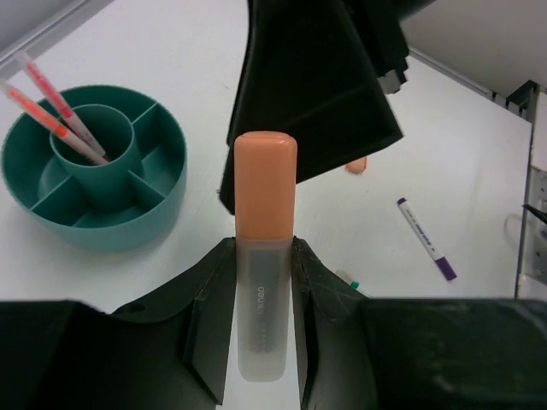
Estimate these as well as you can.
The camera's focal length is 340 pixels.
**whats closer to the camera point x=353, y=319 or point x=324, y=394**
Point x=353, y=319

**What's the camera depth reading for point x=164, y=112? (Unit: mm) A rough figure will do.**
Roughly 325 mm

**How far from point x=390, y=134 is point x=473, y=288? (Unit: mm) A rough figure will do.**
Roughly 399 mm

